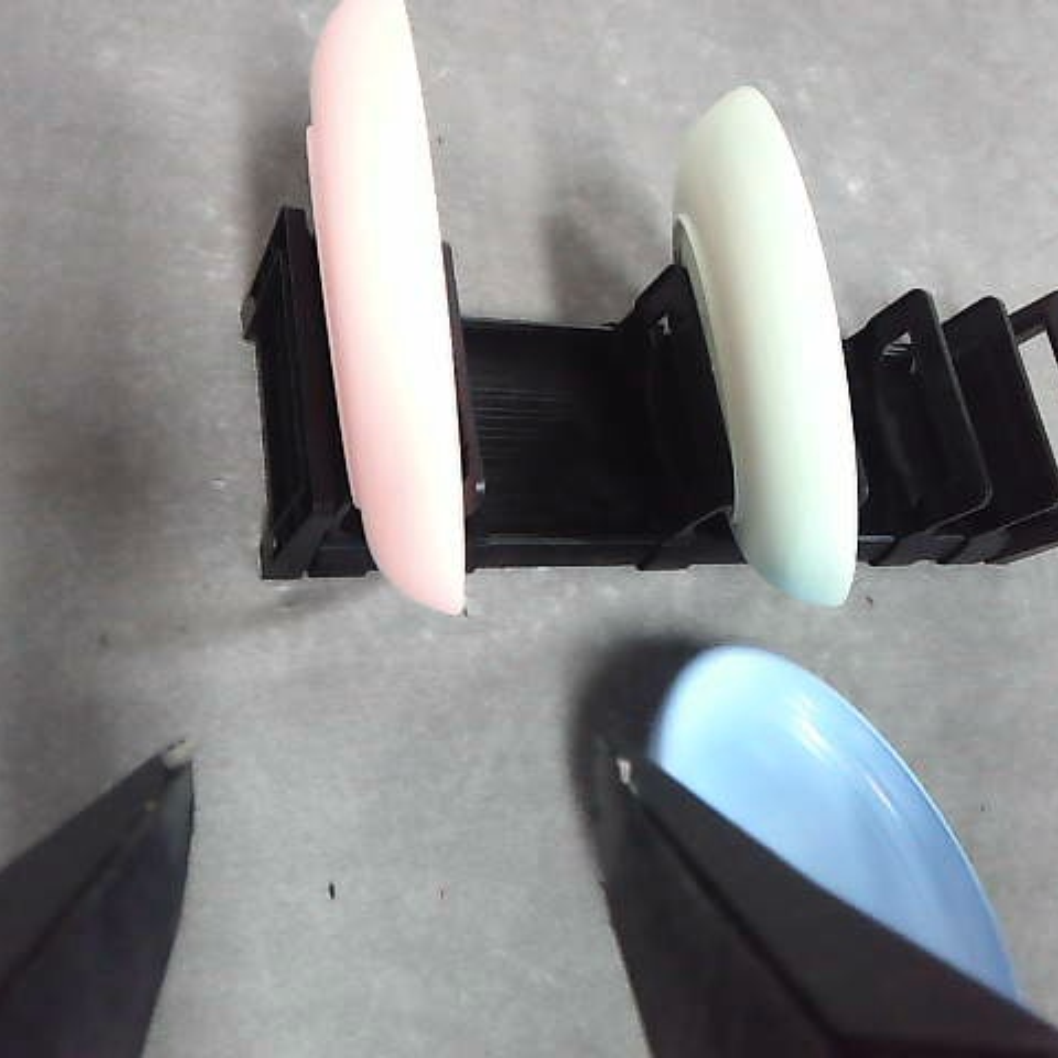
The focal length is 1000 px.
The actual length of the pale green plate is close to 7 in.
